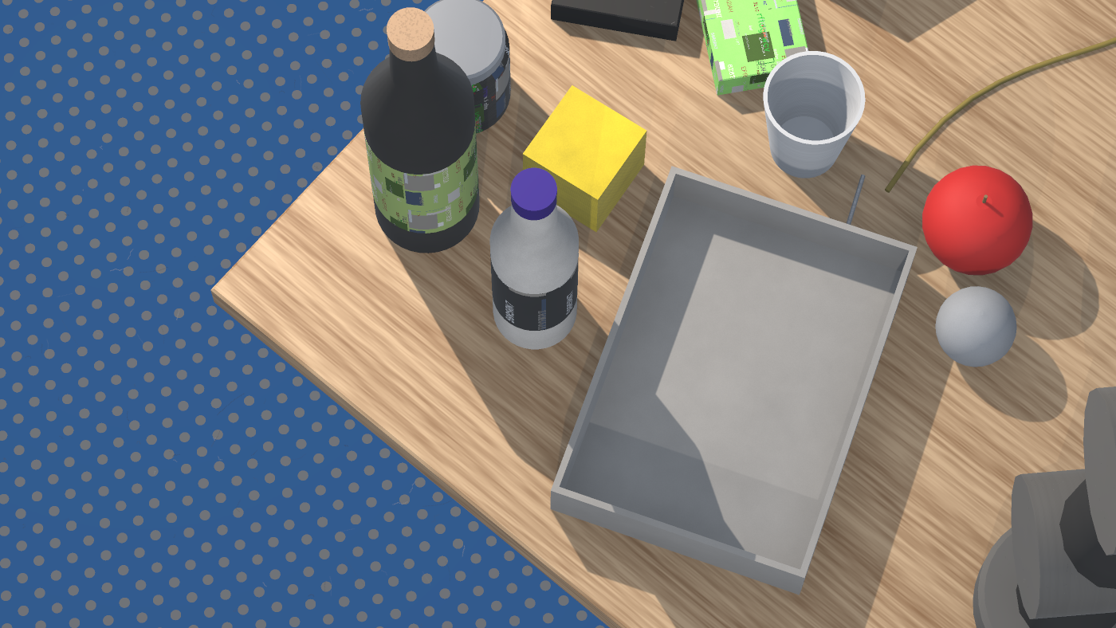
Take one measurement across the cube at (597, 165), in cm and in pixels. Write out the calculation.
Physical size ≈ 7.8 cm
Edges: (542, 127), (627, 187)
Size in the image = √((627 − 542)² + (187 − 127)²) = 104 px
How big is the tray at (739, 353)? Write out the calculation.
Physical size ≈ 26.2 cm
Edges: (672, 550), (790, 205)
Size in the image = √((790 − 672)² + (550 − 205)²) = 365 px
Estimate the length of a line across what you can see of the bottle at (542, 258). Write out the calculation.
Physical size ≈ 5.9 cm
Edges: (490, 258), (578, 258)
Size in the image = 578 − 490 = 88 px
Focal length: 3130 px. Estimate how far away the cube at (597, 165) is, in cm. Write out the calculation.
Distance = focal length × physical size ÷ size in the image = 3130 × 7.8 ÷ 104 = 234.8 cm
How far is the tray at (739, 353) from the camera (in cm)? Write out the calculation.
Distance = focal length × physical size ÷ size in the image = 3130 × 26.2 ÷ 365 = 224.7 cm
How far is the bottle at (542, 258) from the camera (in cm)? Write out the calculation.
Distance = focal length × physical size ÷ size in the image = 3130 × 5.9 ÷ 88 = 209.9 cm
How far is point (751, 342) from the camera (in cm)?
222.6
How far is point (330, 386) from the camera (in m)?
2.218
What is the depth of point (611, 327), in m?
2.184
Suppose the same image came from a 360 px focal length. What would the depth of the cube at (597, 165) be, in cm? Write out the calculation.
Distance = focal length × physical size ÷ size in the image = 360 × 7.8 ÷ 104 = 27.0 cm
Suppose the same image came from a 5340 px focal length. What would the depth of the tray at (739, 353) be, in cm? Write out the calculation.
Distance = focal length × physical size ÷ size in the image = 5340 × 26.2 ÷ 365 = 383.3 cm
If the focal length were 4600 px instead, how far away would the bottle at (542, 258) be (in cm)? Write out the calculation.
Distance = focal length × physical size ÷ size in the image = 4600 × 5.9 ÷ 88 = 308.4 cm
